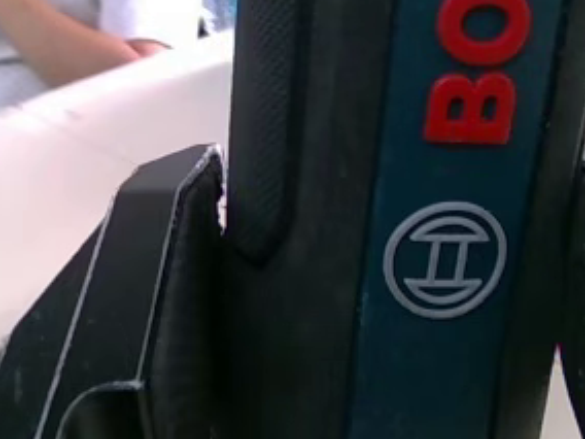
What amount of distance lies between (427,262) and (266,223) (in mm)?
15

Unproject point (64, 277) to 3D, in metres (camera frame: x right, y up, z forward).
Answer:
(-0.019, -0.005, 0.070)

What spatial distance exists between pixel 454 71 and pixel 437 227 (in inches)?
0.56

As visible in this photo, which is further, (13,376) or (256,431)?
(256,431)

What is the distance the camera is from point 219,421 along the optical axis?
89mm

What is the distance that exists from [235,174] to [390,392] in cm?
2.5

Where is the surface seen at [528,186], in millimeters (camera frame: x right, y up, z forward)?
(21, 3, 72)

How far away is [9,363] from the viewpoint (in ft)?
0.207

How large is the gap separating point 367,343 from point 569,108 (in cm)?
2.8

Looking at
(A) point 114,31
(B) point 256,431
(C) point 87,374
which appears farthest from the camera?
(A) point 114,31

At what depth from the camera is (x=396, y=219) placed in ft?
0.233

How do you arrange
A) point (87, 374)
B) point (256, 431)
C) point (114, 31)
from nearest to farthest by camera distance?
point (87, 374)
point (256, 431)
point (114, 31)

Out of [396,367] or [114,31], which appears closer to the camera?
[396,367]

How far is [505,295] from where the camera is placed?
7.7 centimetres

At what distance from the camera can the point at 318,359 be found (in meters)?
0.078

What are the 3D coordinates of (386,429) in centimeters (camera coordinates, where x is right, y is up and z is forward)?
(0.9, -2.0, 8.1)

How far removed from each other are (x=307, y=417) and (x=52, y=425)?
30mm

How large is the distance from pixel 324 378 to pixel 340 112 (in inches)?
1.03

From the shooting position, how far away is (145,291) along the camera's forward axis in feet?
0.222

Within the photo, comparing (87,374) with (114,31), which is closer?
(87,374)

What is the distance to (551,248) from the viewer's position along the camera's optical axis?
3.05 inches

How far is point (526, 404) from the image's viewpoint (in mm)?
85

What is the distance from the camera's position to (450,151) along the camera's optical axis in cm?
6.9
